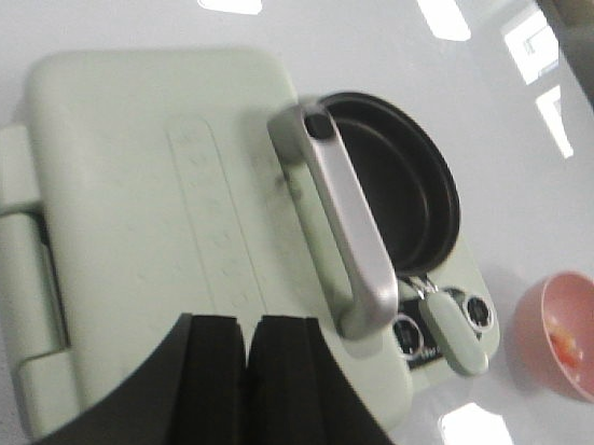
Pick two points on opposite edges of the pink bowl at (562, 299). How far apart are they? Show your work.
True size ≈ 11.0 cm
Edges: (554, 275), (554, 389)
Size in the image = 389 − 275 = 114 px
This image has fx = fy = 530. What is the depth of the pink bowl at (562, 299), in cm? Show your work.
Distance from the camera = focal length × true size / size in the image = 530 × 11.0 / 114 = 51.1 cm
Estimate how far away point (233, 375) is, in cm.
9.4
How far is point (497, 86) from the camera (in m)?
0.739
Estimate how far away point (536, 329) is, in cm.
48.8
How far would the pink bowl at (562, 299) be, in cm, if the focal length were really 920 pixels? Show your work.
Distance from the camera = focal length × true size / size in the image = 920 × 11.0 / 114 = 88.8 cm
